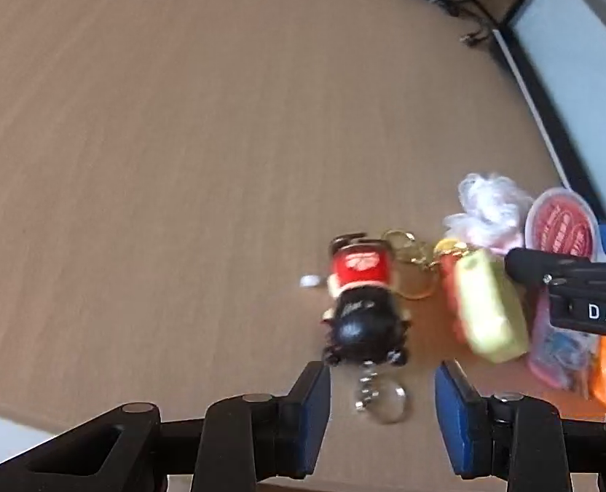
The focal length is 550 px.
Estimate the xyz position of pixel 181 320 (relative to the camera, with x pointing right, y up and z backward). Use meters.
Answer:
(-0.050, -0.030, -0.227)

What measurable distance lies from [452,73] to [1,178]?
1.267 ft

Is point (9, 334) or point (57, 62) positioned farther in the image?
point (57, 62)

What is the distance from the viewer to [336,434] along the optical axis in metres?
0.218

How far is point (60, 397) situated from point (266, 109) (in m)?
0.213

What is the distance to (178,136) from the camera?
29.3cm

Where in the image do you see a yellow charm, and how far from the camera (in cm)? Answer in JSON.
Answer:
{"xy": [489, 314], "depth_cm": 25.4}

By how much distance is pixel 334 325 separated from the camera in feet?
0.762

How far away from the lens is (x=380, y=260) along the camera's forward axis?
9.78 inches

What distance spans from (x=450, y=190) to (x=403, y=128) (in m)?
0.059

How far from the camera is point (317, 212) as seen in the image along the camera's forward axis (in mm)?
295

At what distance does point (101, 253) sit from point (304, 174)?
0.125 metres

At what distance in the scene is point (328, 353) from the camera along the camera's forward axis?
23.5cm

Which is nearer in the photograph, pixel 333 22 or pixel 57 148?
pixel 57 148

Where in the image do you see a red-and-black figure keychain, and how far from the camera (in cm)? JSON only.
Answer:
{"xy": [363, 300], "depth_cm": 23.3}

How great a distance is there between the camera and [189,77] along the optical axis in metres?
0.329

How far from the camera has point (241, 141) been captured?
0.309m

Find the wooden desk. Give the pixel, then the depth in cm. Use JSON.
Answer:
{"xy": [52, 89], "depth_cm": 27.9}

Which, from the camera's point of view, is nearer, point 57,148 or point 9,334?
point 9,334

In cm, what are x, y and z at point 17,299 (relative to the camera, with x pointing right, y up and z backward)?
(-11.4, -2.0, -20.3)
